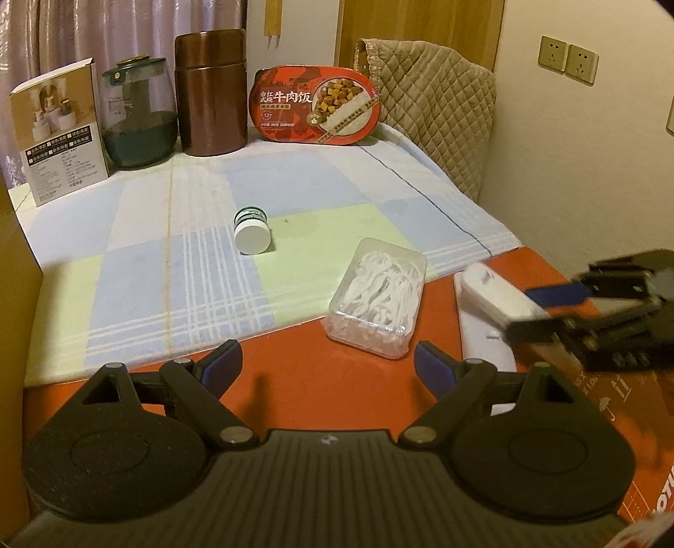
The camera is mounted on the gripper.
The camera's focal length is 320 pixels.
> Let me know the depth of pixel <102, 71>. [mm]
821 mm.
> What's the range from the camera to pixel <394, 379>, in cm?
19.0 cm.
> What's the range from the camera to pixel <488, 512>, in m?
0.035 m.
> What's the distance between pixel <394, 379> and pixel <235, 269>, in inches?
6.0 in.
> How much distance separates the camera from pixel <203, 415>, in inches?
2.6 in.
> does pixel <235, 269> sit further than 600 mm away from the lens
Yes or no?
No.
